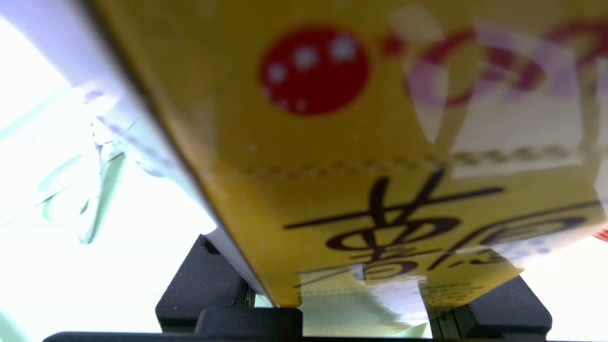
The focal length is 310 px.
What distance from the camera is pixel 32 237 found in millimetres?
234

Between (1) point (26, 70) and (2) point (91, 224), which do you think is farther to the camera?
(1) point (26, 70)

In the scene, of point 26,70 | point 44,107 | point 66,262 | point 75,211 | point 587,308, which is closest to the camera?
point 587,308

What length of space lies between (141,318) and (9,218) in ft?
0.47

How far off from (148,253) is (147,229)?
0.02 metres

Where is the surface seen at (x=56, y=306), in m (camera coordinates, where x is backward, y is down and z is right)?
(-0.208, 0.091, -0.170)

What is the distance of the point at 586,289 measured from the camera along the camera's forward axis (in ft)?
0.66

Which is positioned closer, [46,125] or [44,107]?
[46,125]

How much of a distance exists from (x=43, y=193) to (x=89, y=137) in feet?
0.21

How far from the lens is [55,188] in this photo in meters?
0.25

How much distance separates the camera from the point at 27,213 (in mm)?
245

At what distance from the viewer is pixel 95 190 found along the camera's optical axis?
241mm

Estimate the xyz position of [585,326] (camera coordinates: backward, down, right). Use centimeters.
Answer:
(-19.0, 9.5, 17.4)

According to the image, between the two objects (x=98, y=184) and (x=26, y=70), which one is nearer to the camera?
(x=98, y=184)

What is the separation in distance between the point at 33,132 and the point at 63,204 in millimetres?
63

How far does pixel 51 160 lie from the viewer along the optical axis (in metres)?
0.23

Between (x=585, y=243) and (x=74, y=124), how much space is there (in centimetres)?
38.9

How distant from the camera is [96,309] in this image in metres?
0.20

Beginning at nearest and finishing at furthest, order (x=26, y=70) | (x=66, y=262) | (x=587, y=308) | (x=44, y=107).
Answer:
1. (x=587, y=308)
2. (x=66, y=262)
3. (x=44, y=107)
4. (x=26, y=70)

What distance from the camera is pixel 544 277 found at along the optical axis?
0.21 meters

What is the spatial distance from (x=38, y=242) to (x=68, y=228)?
0.02 meters

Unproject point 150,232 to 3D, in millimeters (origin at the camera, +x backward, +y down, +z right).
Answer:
(-232, 45, -118)

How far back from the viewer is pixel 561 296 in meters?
0.20
